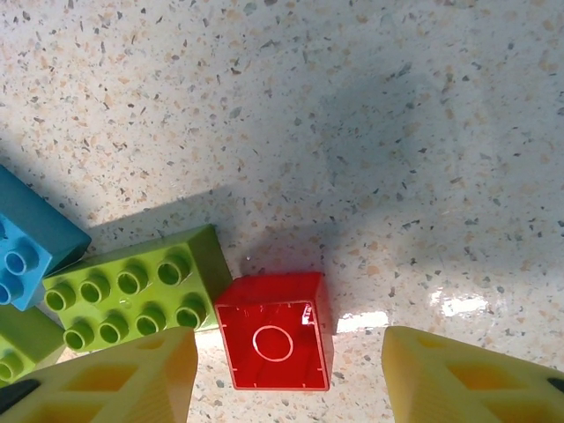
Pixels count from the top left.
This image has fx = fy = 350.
Of the point at 345,276 and the point at 549,79, which is a longer way from the camera?
point at 345,276
How far from the point at 549,79 is the point at 518,337? Measure in cm. No need to be exact. Digits only.
8
What is the distance between the camera and the point at 119,49? Measure in cm. No need to be exact. Digits only.
12
What's the camera depth reading for the point at 547,300? Measure in cm. No need to be exact. Digits only.
11
Using depth, how far is the point at 119,49 from the point at 452,316? Measure in cm. No need to be exact. Digits only.
14
camera to the point at 452,316 distance pls
Measure in cm. No need to be exact. Digits only.
12
